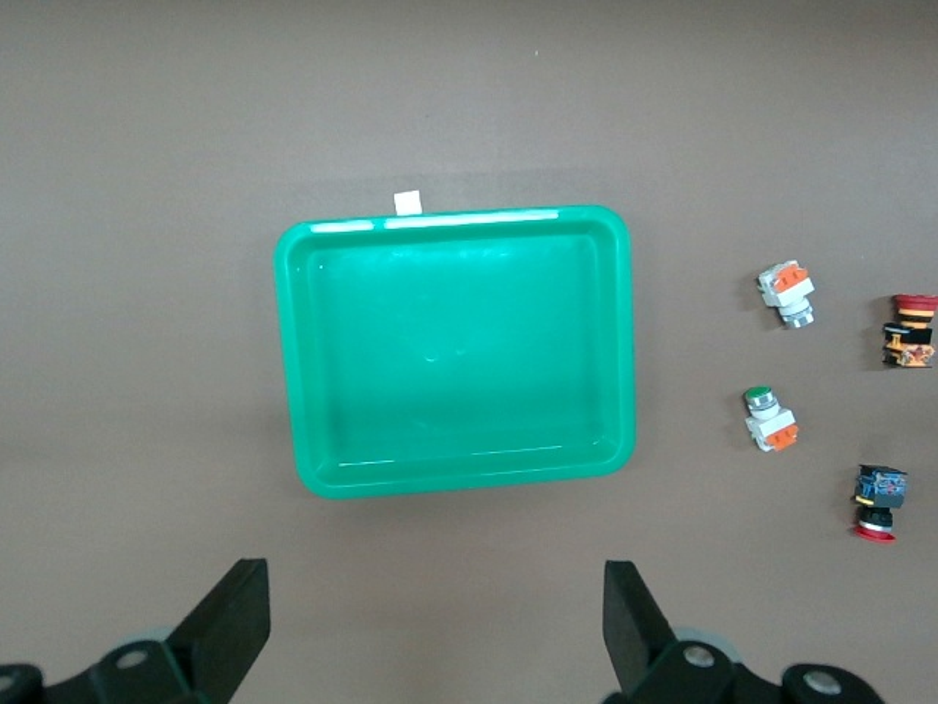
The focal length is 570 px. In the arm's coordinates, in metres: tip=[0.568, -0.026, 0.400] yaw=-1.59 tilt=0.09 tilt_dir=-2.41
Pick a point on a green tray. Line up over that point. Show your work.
Green tray: at (458, 343)
Where the gripper would land: (437, 358)
Offset right in the picture ≈ 0.021 m
Offset up in the picture ≈ 0.013 m
Picture right, in the arm's axes = (cos(yaw), sin(yaw)) = (cos(-1.59), sin(-1.59)) = (-0.019, -1.000)
Picture up, in the arm's axes = (-sin(yaw), cos(yaw)) = (1.000, -0.019)
Move = offset right × picture right + offset up × picture up = 0.021 × (-0.019, -1.000) + 0.013 × (1.000, -0.019) = (0.013, -0.021) m
Goal = tip + move = (0.568, -0.026) + (0.013, -0.021) = (0.581, -0.047) m
Distance to move = √(0.013² + (-0.021)²) = 0.025 m
Lined up before moving (within 0.02 m)? 0.025 ≥ 0.02, so no
